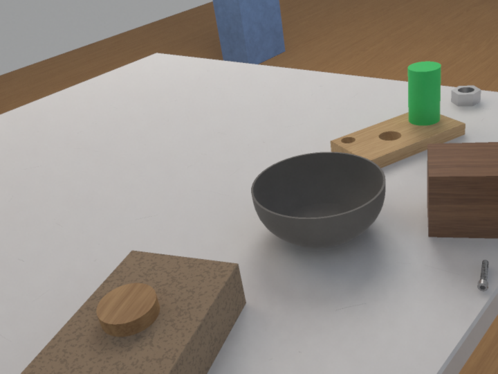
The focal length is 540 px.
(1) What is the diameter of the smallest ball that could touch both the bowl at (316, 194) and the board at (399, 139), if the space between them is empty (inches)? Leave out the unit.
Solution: 2.3
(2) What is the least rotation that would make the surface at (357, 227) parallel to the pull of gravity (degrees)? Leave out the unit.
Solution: 16
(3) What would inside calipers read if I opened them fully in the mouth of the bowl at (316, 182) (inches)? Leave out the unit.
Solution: 4.7
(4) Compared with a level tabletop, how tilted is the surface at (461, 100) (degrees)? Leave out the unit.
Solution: 90
